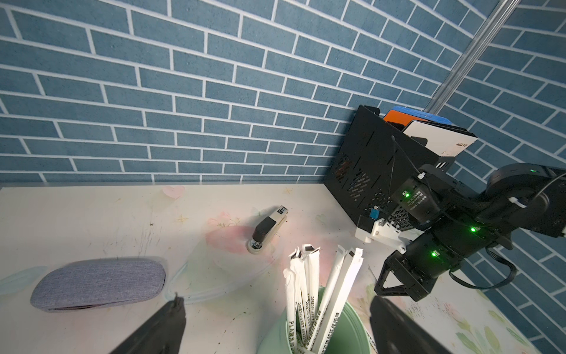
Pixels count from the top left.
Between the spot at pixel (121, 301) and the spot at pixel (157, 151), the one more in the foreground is the spot at pixel (121, 301).
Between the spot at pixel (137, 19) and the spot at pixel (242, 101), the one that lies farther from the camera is the spot at pixel (242, 101).
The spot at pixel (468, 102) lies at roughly 61.4 centimeters from the camera.
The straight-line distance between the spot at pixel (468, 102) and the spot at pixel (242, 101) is 69.3 centimeters.
